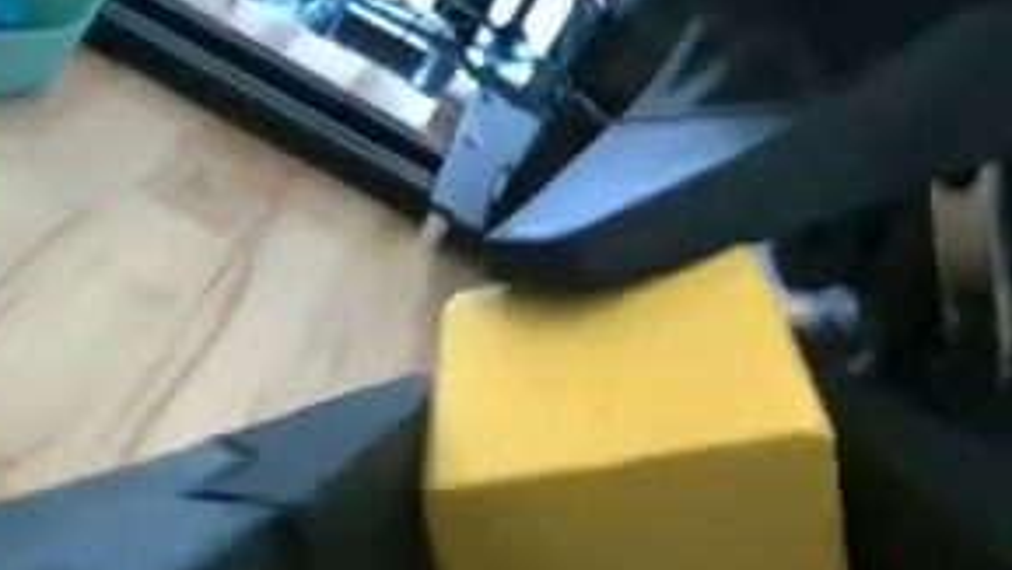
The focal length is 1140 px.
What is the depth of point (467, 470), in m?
0.087
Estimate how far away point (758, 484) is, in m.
0.085
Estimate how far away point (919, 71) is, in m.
0.123
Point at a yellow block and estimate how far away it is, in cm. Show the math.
Pixel: (632, 456)
Endpoints: (436, 542), (834, 480)
Size in the image = √((834 - 436)² + (542 - 480)²) = 403 px
Real size ≈ 3.1 cm
Distance from the camera = focal length · real size / size in the image = 1140 · 3.1 / 403 = 8.8 cm
